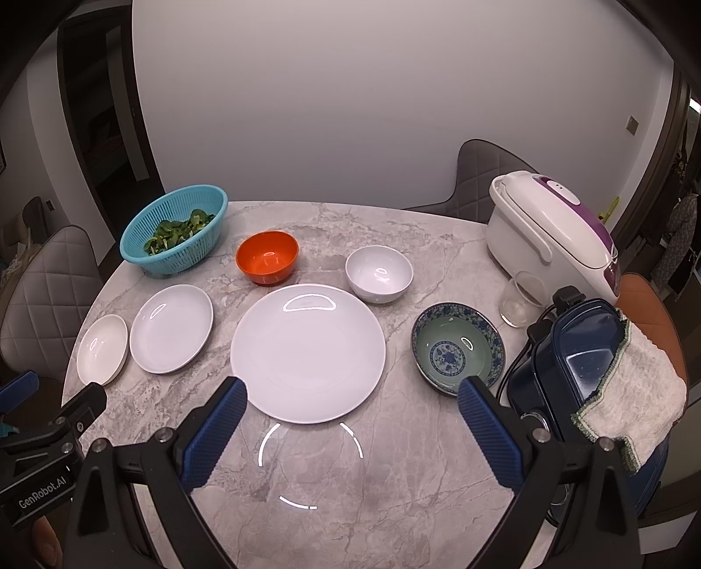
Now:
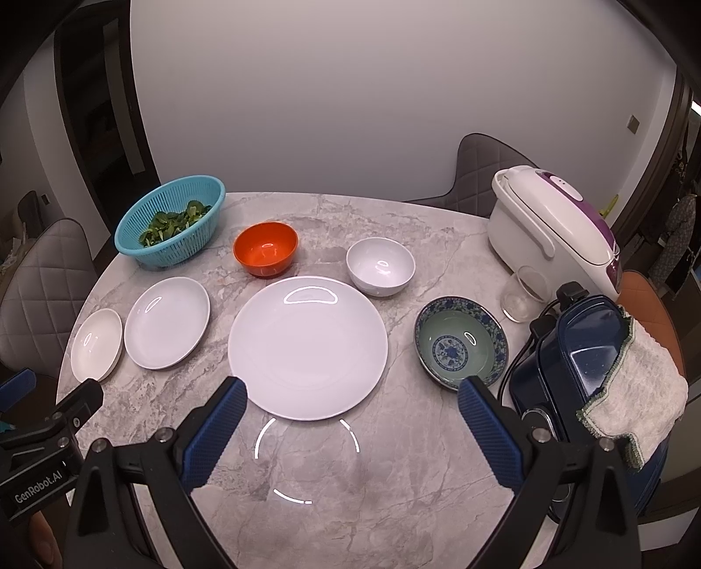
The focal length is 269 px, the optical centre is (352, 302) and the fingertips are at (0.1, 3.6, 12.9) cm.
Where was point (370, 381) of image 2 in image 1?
[368, 386]
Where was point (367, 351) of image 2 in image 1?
[366, 356]
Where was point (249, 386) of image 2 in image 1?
[250, 388]
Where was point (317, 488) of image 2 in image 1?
[317, 489]
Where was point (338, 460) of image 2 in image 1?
[337, 462]
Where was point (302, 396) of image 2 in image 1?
[303, 399]
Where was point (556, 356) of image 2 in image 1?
[551, 360]
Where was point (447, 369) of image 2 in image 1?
[445, 374]
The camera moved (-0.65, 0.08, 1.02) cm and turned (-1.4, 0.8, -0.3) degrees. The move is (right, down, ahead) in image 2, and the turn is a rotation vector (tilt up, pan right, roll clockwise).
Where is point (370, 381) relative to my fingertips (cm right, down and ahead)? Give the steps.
In image 1: (368, 386)
Lens distortion: small
With the camera's turn undone = (368, 386) rotated by (1.4, -0.8, 0.3) degrees = (364, 379)
Shift in x = 364 − 370 = -6 px, too small to triangulate
Depth by eye ≈ 33.7 cm
Right of the camera ≈ 2.4 cm
Down from the camera ≈ 10.3 cm
From the fingertips = (right, down, depth) − fingertips = (2.4, 10.3, 33.7) − (0.1, 3.6, 12.9) = (2.3, 6.7, 20.8) cm
Between the fingers? no
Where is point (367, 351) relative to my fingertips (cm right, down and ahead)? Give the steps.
In image 1: (366, 356)
Lens distortion: small
With the camera's turn undone = (366, 356) rotated by (1.4, -0.8, 0.3) degrees = (362, 349)
Shift in x = 362 − 367 = -5 px, too small to triangulate
Depth by eye ≈ 36.7 cm
Right of the camera = (x − centre x) × depth / focal length = (367 − 352) × 36.7 / 269 = 2.0 cm
Down from the camera = (y − centre y) × depth / focal length = (351 − 302) × 36.7 / 269 = 6.7 cm
From the fingertips = (right, down, depth) − fingertips = (2.0, 6.7, 36.7) − (0.1, 3.6, 12.9) = (1.9, 3.1, 23.8) cm
Between the fingers? no
